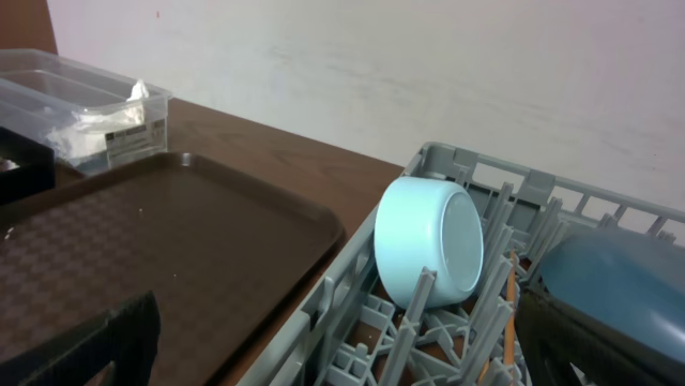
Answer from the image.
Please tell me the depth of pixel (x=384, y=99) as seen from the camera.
61 centimeters
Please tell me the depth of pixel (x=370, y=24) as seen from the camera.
57 centimeters
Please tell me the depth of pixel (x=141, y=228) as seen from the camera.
37 centimeters
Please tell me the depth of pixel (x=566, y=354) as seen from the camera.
8 centimeters
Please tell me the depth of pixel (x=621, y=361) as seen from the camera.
6 centimeters
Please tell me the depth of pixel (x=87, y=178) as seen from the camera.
42 centimeters
